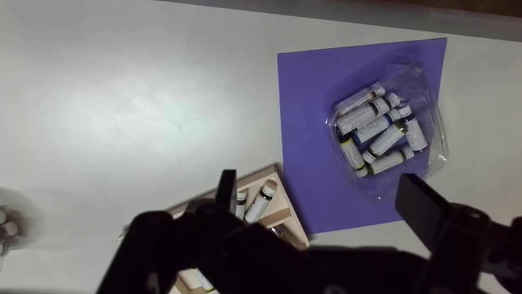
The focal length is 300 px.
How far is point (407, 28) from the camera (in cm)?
44.0
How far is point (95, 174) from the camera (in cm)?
46.5
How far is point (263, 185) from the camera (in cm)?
50.0
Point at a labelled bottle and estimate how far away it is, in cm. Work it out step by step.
Position in the image: (372, 110)
Endpoints: (337, 129), (397, 96)
Size in the image = √((397 - 337)² + (129 - 96)²) = 68 px
Real size ≈ 10.3 cm
Depth = focal length · real size / size in the image = 300 · 10.3 / 68 = 45.4 cm
